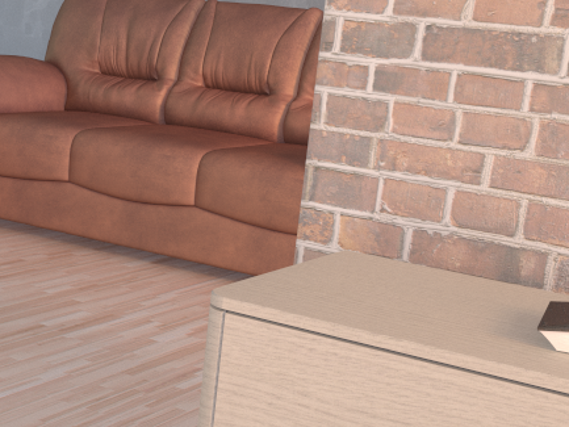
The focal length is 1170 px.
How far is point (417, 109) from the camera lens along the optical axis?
1682 millimetres

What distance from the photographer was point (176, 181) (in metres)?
4.12

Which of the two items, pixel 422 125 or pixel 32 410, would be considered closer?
pixel 422 125

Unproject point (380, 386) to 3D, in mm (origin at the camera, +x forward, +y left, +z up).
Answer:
(1245, -102, -185)

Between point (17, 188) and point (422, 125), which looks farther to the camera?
point (17, 188)

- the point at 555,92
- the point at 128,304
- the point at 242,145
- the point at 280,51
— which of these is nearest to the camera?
the point at 555,92

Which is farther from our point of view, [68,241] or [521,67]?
[68,241]

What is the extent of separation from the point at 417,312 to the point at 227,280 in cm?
280

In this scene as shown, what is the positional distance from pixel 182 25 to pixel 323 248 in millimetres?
3327

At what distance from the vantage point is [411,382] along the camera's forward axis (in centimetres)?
123

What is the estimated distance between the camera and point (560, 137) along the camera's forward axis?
1597 millimetres

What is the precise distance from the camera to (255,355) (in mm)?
1311

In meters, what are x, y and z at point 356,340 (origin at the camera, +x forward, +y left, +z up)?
(1.25, -0.08, -0.14)

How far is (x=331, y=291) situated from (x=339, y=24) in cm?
48

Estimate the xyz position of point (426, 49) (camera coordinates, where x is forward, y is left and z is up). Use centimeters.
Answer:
(167, -19, 23)

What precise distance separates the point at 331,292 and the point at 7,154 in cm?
326

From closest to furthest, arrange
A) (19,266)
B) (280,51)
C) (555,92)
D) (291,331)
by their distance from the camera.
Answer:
(291,331)
(555,92)
(19,266)
(280,51)

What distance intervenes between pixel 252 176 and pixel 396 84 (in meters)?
2.30

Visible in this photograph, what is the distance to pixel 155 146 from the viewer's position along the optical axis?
4183mm

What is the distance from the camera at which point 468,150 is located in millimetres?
1654

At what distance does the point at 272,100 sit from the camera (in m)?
4.66

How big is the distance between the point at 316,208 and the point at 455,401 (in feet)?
2.00

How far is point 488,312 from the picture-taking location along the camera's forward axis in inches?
55.1
